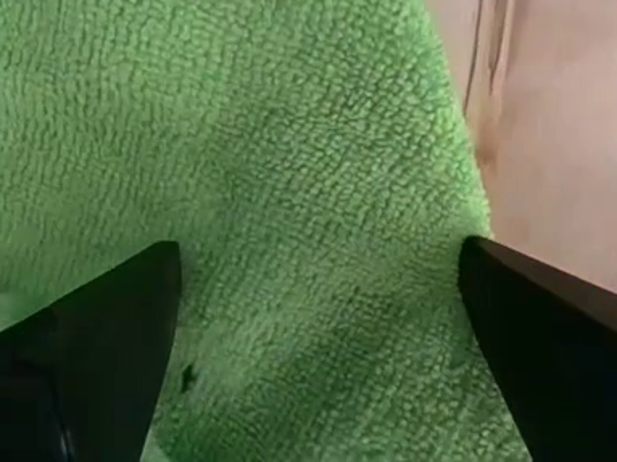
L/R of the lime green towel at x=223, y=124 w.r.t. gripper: Left.
